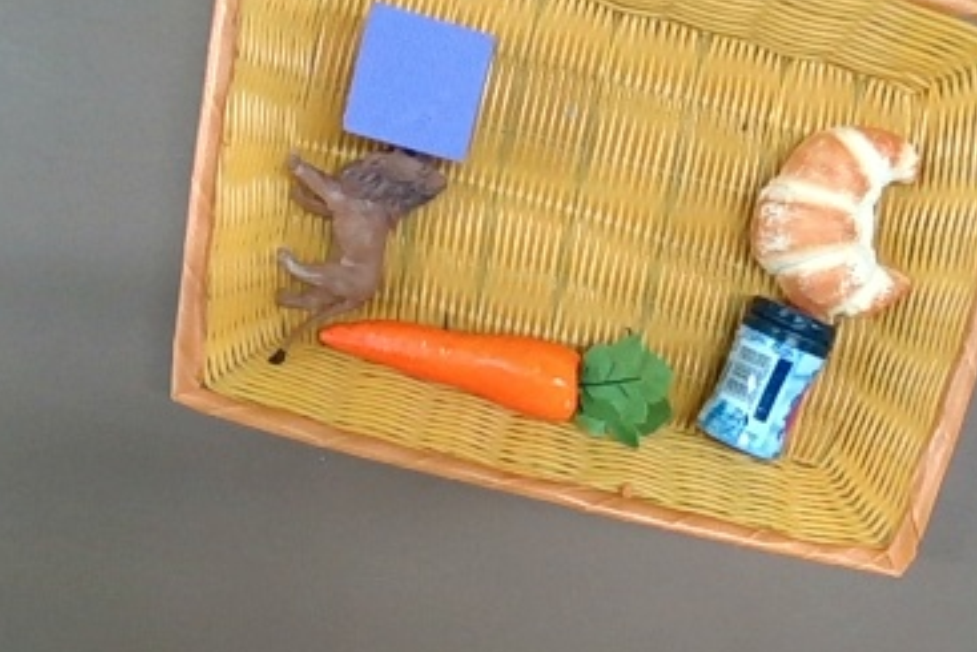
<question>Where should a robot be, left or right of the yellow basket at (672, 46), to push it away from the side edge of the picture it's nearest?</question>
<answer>Right.</answer>
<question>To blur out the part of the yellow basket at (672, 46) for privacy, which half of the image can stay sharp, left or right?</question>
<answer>Left.</answer>
